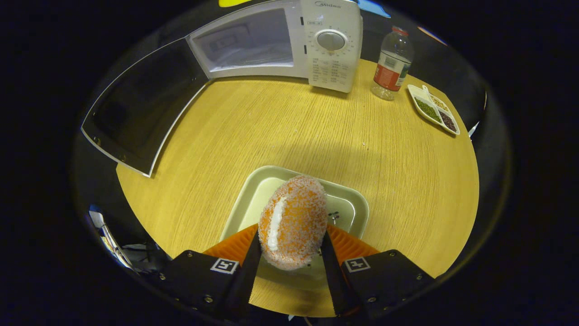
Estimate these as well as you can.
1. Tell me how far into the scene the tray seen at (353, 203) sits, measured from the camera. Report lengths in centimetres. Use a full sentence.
The distance from the camera to the tray seen at (353, 203) is 15.1 centimetres.
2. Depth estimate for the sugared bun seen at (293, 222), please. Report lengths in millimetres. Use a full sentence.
The range from the camera to the sugared bun seen at (293, 222) is 101 millimetres.
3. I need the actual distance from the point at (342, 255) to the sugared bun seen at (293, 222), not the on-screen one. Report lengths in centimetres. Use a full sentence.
Taking depth into account, the point at (342, 255) and the sugared bun seen at (293, 222) are 4.8 centimetres apart.
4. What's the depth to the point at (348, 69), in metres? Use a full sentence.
In camera coordinates, the point at (348, 69) has a depth of 0.160 metres.
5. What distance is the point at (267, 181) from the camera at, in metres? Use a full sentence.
The point at (267, 181) is at a depth of 0.176 metres.
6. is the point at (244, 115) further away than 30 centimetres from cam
no
